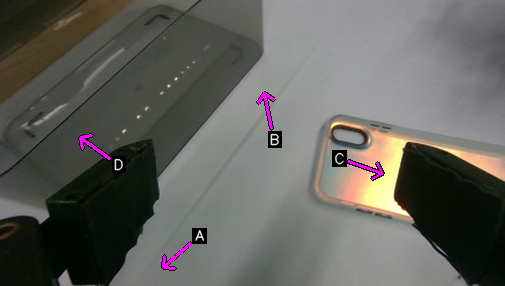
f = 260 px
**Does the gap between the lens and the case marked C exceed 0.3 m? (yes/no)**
No.

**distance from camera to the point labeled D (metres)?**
0.236 m.

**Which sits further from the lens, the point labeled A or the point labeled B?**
The point labeled B.

